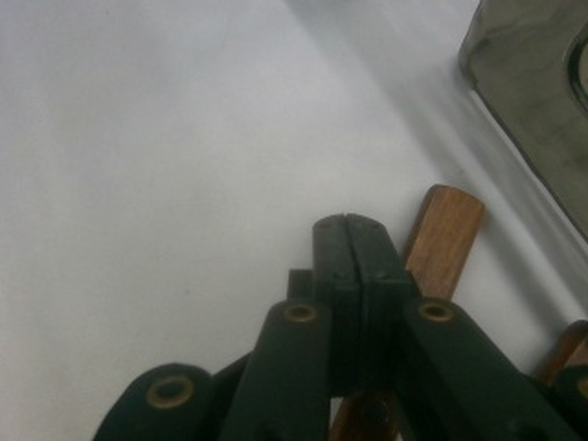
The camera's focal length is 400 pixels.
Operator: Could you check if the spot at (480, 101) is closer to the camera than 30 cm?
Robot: Yes.
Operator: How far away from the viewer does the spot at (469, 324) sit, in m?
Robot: 0.064
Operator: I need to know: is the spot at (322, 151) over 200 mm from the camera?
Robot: No.
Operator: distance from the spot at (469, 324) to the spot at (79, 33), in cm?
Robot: 15.7
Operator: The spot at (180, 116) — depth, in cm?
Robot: 13.2
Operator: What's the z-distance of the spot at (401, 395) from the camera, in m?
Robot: 0.070
